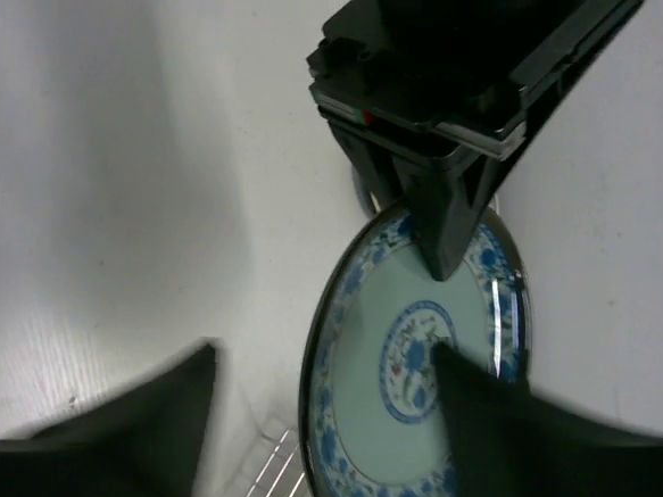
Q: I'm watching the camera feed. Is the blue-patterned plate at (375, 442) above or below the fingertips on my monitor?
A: Below.
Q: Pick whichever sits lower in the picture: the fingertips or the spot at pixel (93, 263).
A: The fingertips.
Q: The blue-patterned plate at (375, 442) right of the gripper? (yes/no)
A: Yes.
